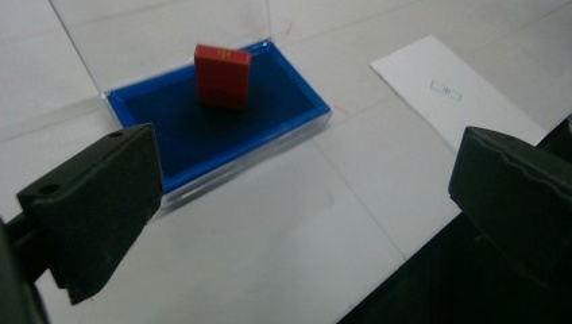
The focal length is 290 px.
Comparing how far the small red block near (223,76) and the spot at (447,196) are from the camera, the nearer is the small red block near (223,76).
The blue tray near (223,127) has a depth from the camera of 8 inches.
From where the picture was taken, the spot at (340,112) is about 10 inches away.
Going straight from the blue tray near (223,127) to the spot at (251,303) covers 4 inches.
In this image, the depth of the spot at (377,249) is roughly 8 inches.
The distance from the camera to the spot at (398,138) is 9 inches.
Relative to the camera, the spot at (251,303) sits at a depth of 6 inches.
